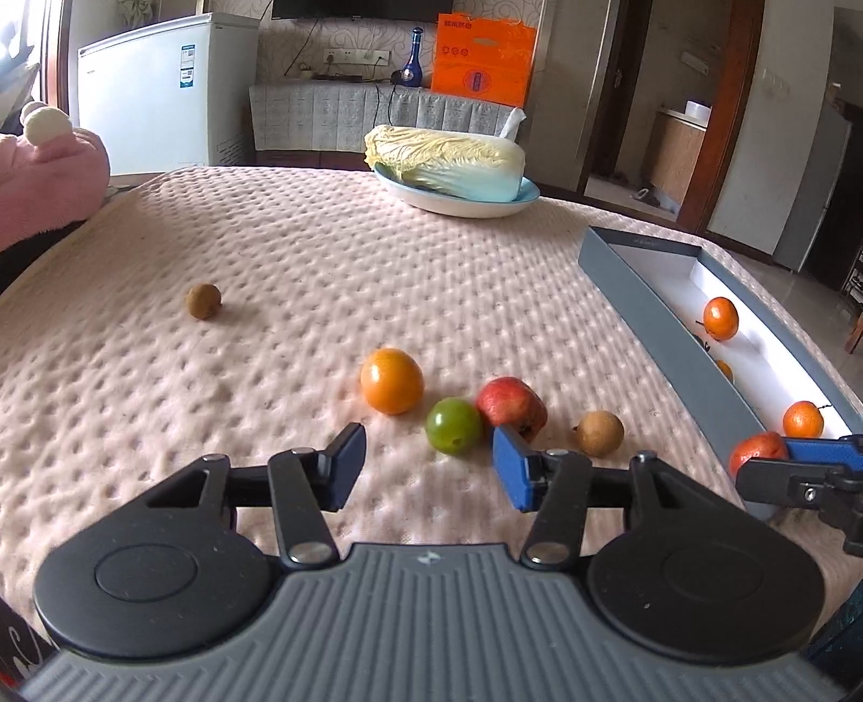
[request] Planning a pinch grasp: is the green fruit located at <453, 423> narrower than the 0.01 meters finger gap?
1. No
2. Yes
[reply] 1.
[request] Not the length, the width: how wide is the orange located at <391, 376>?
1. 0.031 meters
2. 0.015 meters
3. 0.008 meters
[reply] 1.
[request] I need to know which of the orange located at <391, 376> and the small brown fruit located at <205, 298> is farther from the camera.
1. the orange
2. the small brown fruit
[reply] 2.
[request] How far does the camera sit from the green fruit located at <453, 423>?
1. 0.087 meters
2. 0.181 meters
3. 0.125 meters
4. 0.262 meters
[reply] 2.
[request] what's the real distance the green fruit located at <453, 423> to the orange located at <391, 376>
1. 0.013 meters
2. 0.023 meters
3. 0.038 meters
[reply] 3.
